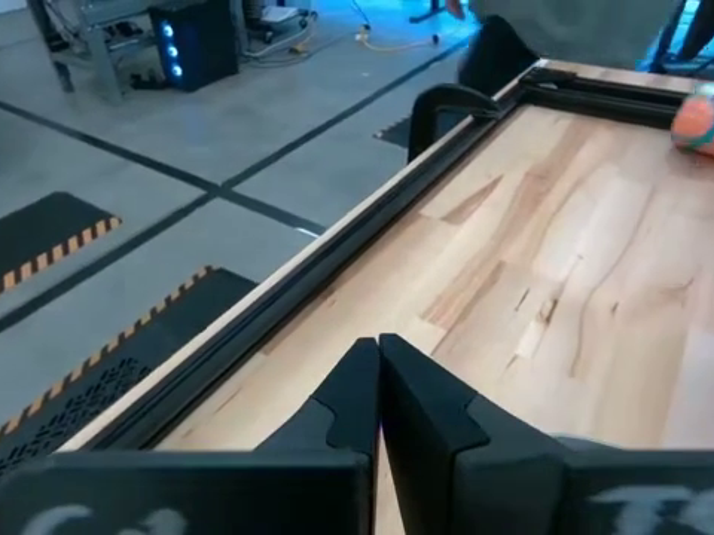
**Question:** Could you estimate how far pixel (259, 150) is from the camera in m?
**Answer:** 2.49m

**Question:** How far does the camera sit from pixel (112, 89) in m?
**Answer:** 3.07m

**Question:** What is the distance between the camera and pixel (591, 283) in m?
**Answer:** 0.37m

